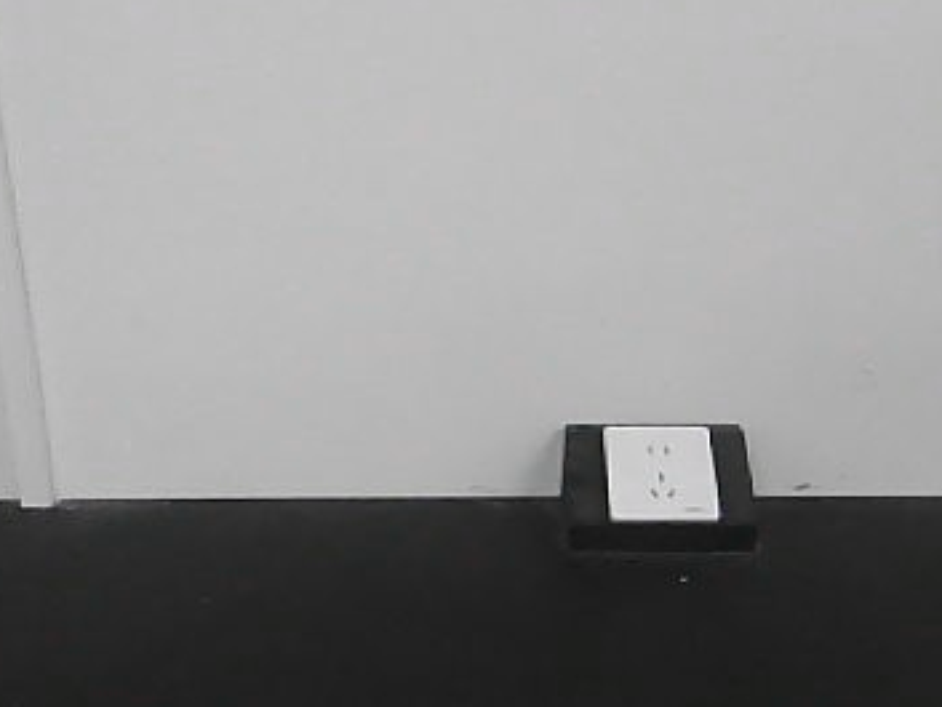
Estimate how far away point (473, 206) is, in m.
1.004
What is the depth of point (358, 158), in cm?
98.7
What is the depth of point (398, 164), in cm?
98.8
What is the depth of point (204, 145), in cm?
97.9
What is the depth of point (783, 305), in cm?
103.5
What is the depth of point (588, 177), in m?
0.992
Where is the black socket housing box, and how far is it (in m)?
(625, 486), 1.028 m
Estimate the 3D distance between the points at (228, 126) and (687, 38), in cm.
34.2
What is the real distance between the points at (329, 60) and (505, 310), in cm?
23.4
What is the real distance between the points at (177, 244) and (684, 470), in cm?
43.1
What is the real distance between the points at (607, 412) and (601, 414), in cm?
0.5
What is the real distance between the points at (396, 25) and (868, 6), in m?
0.342
